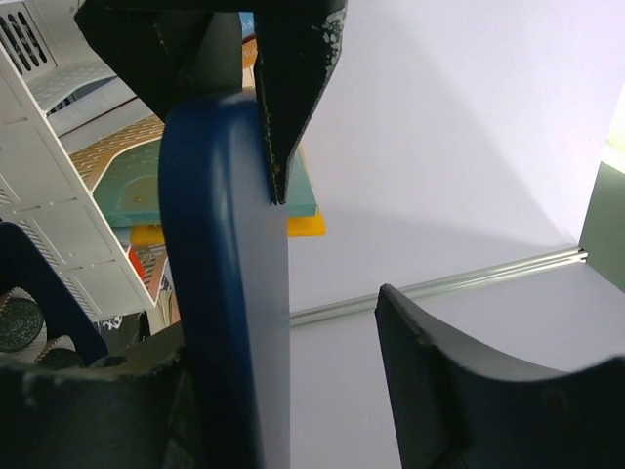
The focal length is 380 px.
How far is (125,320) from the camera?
1.847 feet

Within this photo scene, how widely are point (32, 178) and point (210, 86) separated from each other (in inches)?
12.73

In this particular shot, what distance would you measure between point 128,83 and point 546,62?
73.0 cm

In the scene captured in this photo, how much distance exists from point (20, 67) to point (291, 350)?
0.650 m

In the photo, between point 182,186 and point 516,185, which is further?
point 516,185

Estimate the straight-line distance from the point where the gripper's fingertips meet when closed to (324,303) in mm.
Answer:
739

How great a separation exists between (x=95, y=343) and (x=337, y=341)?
524 mm

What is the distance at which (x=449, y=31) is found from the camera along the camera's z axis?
58.4 cm

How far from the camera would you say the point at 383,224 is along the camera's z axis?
0.779 meters

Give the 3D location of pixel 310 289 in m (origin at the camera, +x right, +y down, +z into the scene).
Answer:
(-0.014, 0.113, 0.847)

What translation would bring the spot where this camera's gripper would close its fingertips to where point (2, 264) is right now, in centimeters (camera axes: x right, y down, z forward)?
(-26.4, 0.2, 17.1)

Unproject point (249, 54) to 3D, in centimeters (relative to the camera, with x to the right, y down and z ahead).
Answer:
(-5.9, -16.3, 33.7)

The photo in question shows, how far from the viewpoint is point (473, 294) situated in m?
0.868

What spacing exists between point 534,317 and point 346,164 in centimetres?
52.0

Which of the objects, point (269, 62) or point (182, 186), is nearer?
point (182, 186)

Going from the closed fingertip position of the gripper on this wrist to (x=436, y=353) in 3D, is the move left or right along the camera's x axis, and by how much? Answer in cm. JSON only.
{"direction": "right", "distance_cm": 2.6}

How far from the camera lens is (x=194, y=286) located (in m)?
0.071

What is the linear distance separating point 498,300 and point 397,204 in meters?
0.331

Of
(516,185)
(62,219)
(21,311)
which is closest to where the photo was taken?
(21,311)

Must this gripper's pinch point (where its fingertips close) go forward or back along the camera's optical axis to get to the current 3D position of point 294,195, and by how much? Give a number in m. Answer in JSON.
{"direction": "forward", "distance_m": 0.304}

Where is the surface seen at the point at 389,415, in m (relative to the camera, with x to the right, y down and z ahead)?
(0.131, 0.318, 0.684)

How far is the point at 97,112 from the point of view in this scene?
0.338m

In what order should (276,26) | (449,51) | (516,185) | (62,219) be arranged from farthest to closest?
(516,185)
(449,51)
(62,219)
(276,26)

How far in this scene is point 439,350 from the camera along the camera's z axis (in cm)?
7.8

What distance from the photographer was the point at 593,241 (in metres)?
1.651

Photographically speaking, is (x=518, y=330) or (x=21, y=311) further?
(x=518, y=330)

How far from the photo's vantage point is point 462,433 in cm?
6.1
